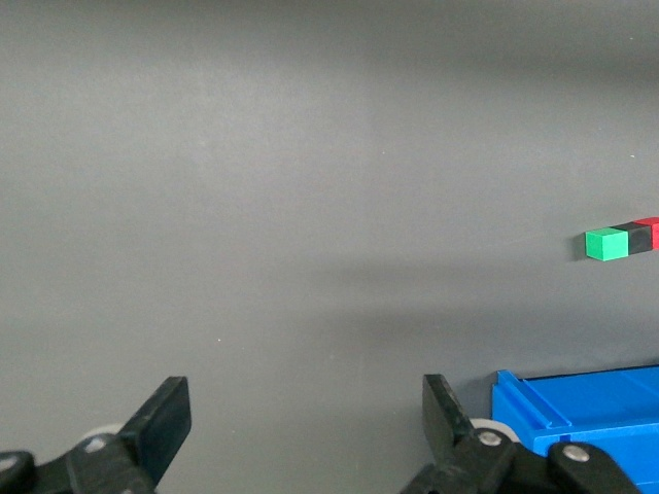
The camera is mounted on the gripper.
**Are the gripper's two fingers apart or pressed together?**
Apart

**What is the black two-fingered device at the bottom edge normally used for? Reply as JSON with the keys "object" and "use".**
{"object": "gripper", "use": "grasping and holding objects"}

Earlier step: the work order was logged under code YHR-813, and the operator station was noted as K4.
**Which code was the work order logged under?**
YHR-813

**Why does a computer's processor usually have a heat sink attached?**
It draws heat away from the processor so that it doesn't overheat.

**does the point at <549, 459> exceed 200 millimeters in distance from the camera**
no

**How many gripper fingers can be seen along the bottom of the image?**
Two

**Measure how far the point at <549, 459> and the green cube seen at <608, 243> are from each other.**
Close to 534 millimeters.

